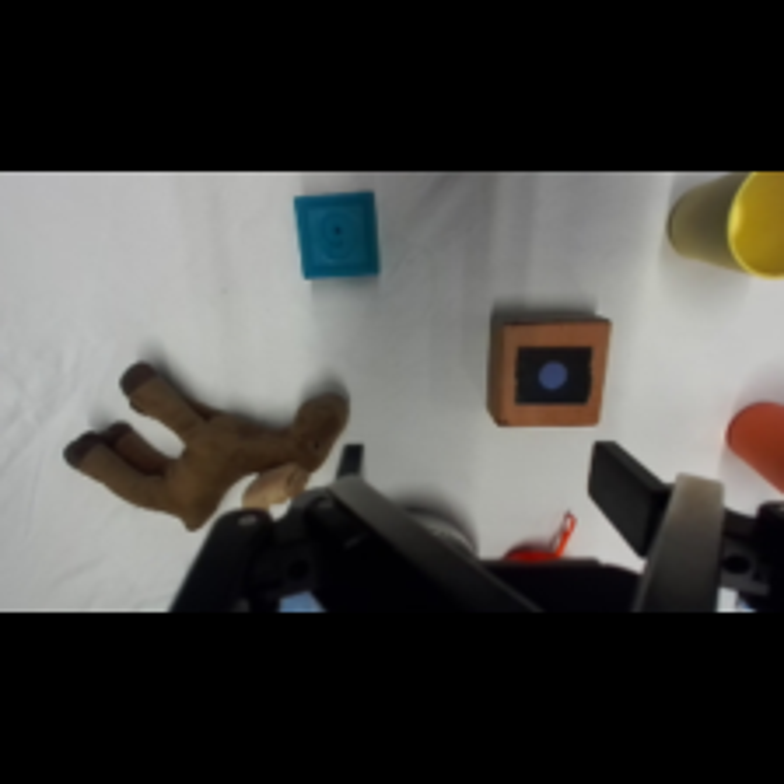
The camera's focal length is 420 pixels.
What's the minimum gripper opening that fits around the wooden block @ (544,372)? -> 9.0 cm.
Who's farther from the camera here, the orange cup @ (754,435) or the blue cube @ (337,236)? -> The orange cup.
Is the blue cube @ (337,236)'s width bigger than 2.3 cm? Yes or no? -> Yes.
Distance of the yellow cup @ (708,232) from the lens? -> 29.2 cm.
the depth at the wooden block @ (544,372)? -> 34.2 cm.
